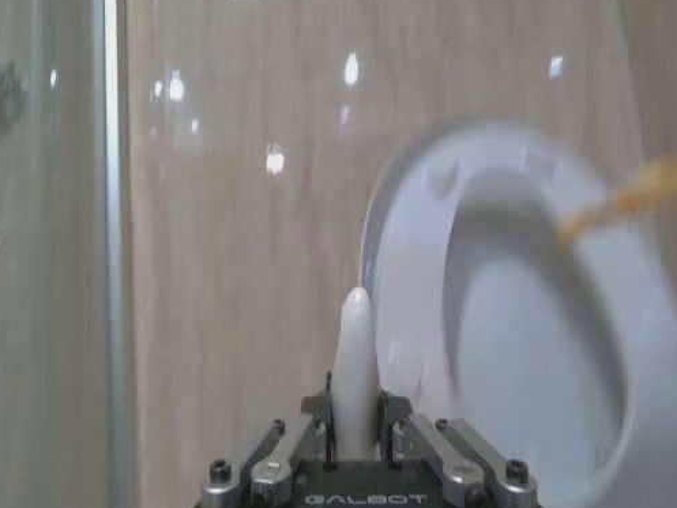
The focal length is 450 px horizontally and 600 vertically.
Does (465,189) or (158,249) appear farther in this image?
(158,249)

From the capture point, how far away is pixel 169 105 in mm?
890

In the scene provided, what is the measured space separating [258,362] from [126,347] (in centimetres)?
23.0

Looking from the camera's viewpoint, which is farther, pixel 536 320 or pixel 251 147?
pixel 251 147

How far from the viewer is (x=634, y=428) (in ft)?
1.52

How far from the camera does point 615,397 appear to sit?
533 mm

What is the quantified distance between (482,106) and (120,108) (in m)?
0.73

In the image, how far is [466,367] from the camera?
22.63 inches

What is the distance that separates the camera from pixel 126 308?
0.78m

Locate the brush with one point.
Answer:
[354, 349]

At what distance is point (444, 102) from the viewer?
0.94 m

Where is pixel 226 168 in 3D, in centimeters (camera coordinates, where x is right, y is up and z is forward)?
(-22.2, 12.6, 87.3)

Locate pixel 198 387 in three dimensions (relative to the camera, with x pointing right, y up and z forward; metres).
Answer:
(-0.251, -0.178, 0.780)

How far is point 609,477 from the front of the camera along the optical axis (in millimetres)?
453

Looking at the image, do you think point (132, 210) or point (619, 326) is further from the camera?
point (132, 210)

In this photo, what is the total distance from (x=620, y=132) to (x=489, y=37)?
316 mm

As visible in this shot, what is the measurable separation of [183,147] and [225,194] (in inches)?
4.39

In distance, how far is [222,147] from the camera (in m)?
0.88
